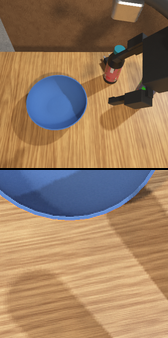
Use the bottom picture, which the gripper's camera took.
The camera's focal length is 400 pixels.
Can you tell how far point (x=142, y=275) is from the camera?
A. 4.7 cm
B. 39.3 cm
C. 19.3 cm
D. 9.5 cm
B.
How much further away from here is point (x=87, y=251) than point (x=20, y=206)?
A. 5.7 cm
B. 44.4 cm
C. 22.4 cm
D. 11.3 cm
A.
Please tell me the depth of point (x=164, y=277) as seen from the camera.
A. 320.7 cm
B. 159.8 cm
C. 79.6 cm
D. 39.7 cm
D.
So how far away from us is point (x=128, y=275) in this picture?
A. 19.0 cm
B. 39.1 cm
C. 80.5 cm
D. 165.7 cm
B.
